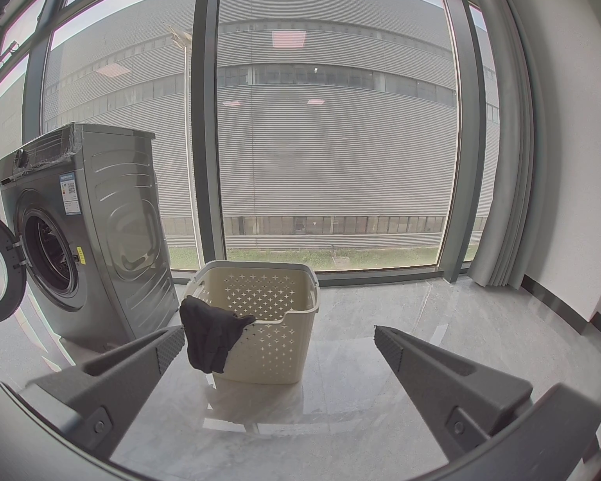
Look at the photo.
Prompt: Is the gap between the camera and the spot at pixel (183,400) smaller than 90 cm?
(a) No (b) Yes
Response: (b)

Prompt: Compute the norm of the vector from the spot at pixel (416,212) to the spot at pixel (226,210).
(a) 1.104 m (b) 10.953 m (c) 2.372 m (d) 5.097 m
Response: (a)

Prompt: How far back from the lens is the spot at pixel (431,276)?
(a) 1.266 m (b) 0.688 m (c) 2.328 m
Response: (a)

